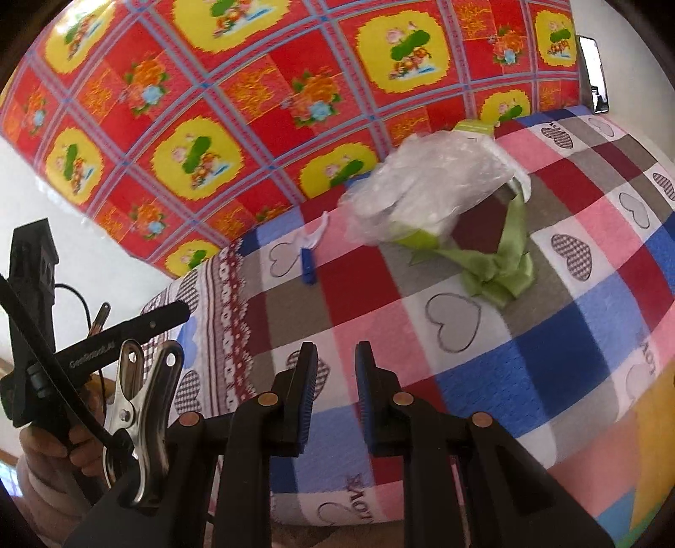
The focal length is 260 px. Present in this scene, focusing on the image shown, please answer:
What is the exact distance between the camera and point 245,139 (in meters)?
0.271

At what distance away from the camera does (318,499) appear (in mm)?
175

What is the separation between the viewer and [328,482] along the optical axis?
7.16 inches

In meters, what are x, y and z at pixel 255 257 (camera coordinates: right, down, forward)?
(-0.118, -0.036, 0.358)

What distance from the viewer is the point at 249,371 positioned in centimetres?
27.5

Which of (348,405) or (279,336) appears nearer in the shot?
(348,405)

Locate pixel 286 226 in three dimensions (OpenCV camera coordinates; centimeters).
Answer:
(-7.4, -7.9, 35.9)

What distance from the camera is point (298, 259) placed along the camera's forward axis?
0.321 meters

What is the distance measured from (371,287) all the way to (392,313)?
3.7 cm

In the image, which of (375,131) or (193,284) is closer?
(375,131)

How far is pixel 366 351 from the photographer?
0.112 meters

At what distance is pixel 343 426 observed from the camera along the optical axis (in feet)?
0.676

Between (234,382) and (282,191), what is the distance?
0.266 metres

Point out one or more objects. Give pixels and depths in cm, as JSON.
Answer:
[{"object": "checked cloth", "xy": [549, 337], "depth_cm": 16.2}, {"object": "white scrap", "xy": [314, 234], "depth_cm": 32.9}]

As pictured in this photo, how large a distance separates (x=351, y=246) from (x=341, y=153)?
137 millimetres

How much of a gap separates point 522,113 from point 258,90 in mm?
402

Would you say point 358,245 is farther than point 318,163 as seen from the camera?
No

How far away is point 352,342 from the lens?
0.796ft
